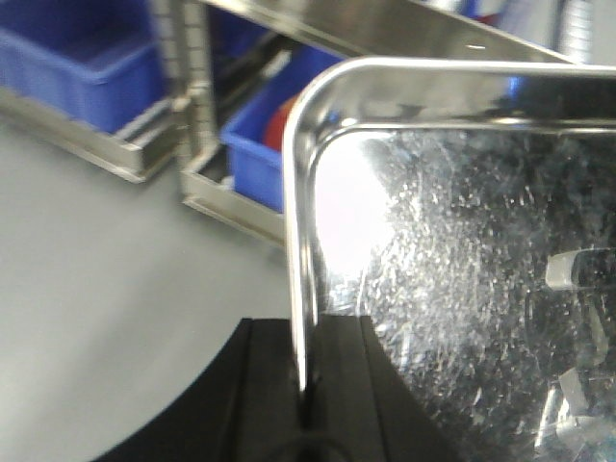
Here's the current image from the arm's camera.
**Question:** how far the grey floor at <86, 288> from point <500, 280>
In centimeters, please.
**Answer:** About 116.6 cm.

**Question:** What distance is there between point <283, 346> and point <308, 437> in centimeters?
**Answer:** About 2.4 cm.

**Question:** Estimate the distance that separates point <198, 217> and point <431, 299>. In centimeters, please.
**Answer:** About 124.5 cm.

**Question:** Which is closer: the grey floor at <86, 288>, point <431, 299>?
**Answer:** Point <431, 299>.

